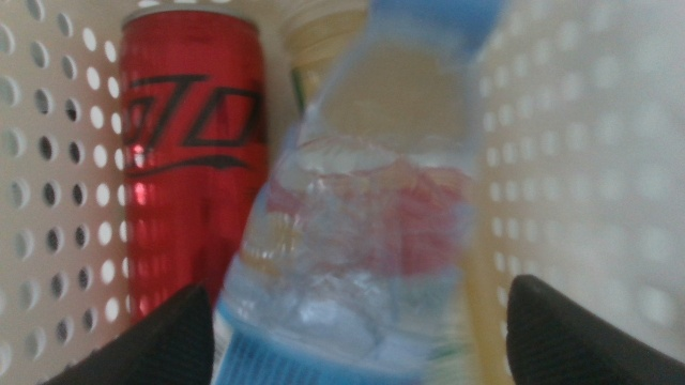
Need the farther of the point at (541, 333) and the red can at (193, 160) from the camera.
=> The red can at (193, 160) is deeper.
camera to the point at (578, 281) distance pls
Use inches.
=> The camera is 6.2 in from the point at (578, 281).
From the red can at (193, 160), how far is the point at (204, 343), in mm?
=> That's roughly 92 mm.
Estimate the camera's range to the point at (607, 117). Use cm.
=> 14.4 cm, roughly.
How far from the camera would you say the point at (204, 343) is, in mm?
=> Close to 112 mm.
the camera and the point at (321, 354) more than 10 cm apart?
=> Yes
